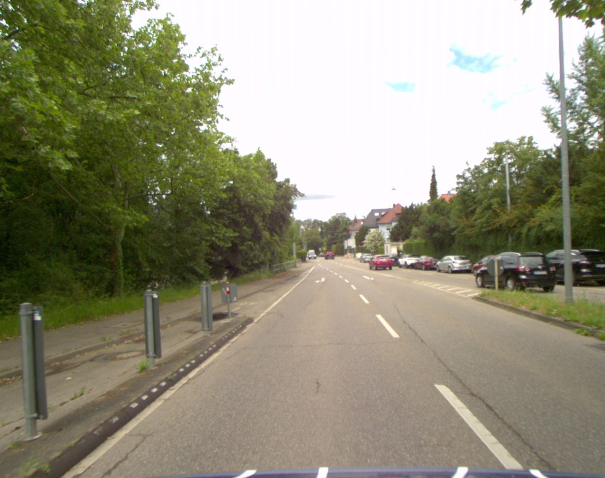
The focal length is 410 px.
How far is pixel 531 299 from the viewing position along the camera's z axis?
11415mm

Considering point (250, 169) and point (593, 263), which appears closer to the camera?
point (593, 263)

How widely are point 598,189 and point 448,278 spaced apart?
9118 mm

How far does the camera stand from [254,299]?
18988mm

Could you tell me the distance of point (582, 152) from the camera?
936 inches

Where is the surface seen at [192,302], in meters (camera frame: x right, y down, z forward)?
(-4.48, 2.67, 17.15)

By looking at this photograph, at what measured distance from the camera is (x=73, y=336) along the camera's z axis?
9973mm

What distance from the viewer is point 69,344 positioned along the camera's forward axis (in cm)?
907

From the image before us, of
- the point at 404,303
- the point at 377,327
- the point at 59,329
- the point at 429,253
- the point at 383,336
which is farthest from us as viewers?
the point at 429,253

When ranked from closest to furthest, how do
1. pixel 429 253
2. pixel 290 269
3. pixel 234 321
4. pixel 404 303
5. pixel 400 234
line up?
pixel 234 321
pixel 404 303
pixel 429 253
pixel 290 269
pixel 400 234

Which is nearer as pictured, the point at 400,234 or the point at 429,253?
the point at 429,253

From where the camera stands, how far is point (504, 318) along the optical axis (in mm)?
10029

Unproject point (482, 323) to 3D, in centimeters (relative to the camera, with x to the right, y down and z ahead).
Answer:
(424, 199, 931)

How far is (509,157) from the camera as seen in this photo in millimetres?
29447

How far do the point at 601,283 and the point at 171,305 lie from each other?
1879cm

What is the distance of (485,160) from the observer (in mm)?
31436

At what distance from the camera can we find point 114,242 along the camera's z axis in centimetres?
1838

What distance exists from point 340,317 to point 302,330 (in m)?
1.70

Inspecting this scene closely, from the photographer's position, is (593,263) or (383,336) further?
(593,263)

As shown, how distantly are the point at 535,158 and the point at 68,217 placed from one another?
27342 mm

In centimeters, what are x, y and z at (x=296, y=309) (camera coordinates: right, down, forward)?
(-16, 242, 1381)

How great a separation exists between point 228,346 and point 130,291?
13.8 metres

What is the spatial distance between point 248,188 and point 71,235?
9.48 m
